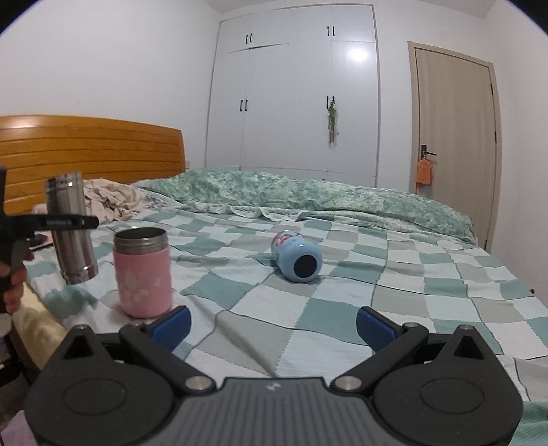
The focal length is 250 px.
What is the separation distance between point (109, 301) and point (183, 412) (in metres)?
0.367

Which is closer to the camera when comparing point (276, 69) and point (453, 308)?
point (453, 308)

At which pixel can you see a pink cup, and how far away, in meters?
[143,271], 0.288 meters

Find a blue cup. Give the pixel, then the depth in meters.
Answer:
[296,256], 0.456 meters

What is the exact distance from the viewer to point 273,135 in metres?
2.237

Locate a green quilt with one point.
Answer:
(308, 199)

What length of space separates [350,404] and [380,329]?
6.1 centimetres

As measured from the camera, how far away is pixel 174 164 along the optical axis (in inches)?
79.75

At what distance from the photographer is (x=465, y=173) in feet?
5.536

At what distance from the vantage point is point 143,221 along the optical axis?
88.2 centimetres

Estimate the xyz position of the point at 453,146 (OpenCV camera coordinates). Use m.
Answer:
(1.563, -0.871, 1.678)

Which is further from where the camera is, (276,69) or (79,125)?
(276,69)

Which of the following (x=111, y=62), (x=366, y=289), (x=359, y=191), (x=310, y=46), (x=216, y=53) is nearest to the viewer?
(x=366, y=289)

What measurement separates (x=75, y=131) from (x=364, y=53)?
2392mm

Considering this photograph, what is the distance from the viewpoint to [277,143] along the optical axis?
2242 millimetres

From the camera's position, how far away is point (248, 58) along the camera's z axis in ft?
6.938

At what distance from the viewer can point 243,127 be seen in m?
2.325

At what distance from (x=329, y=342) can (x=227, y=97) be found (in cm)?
267.6

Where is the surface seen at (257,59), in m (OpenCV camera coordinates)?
(-0.167, -1.905, 2.090)

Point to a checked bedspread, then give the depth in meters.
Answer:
(377,285), 0.461 meters

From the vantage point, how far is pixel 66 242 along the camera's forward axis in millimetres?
234
